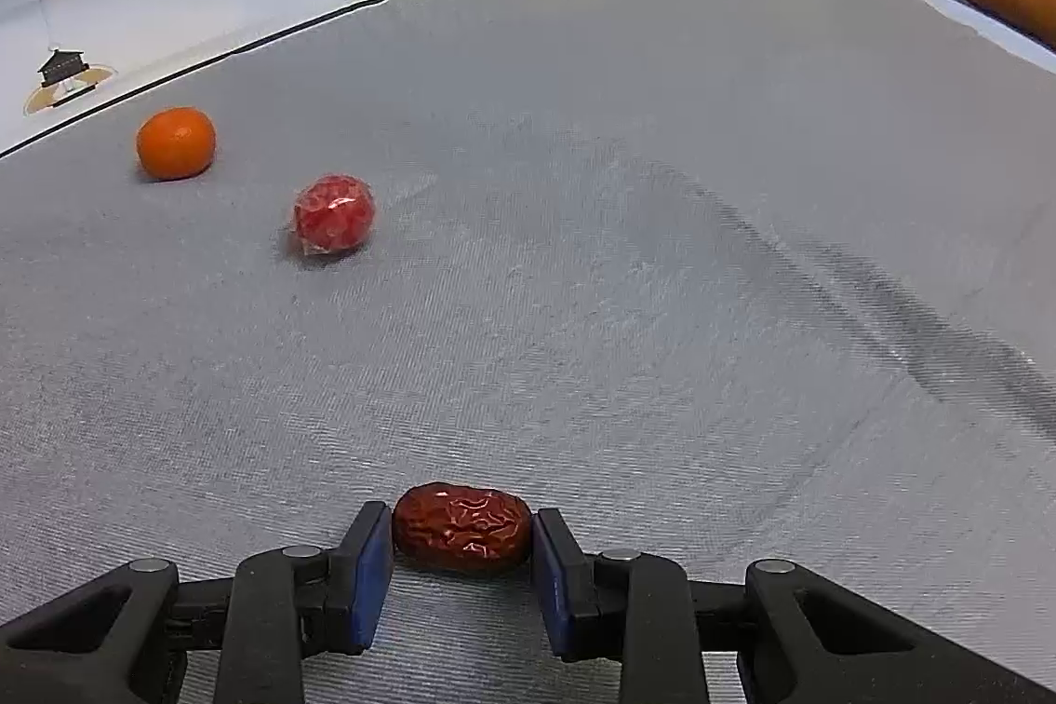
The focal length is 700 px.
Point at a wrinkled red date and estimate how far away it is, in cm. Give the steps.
Location: (461, 529)
Edges: (456, 572), (466, 485)
Size in the image = sqrt((466 - 456)^2 + (572 - 485)^2) = 88 px
Real size: about 1.8 cm
Depth = focal length * real size / size in the image = 700 * 1.8 / 88 = 14.3 cm
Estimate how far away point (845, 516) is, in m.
0.156
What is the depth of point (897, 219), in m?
0.254
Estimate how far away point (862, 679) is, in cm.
5.8
